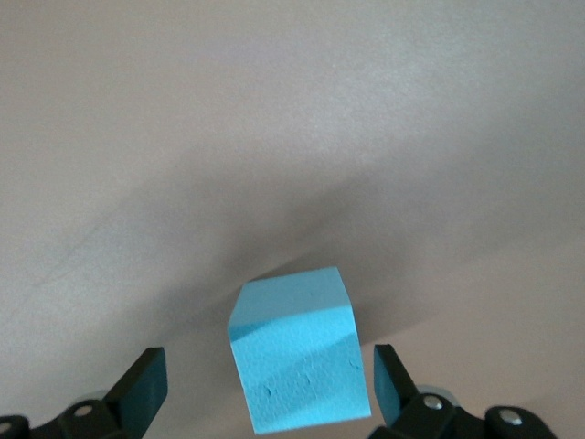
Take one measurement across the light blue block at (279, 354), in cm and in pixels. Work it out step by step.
Physical size ≈ 5.8 cm
Endpoints: (236, 362), (357, 340)
Size in pixels = sqrt((357 - 236)^2 + (362 - 340)^2) = 123 px
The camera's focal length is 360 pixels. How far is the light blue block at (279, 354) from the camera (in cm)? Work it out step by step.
Distance = focal length * physical size / size in pixels = 360 * 5.8 / 123 = 17.0 cm
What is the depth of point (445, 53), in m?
0.193
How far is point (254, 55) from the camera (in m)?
0.197
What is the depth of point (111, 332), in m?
0.231
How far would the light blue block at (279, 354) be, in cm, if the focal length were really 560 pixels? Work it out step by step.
Distance = focal length * physical size / size in pixels = 560 * 5.8 / 123 = 26.4 cm
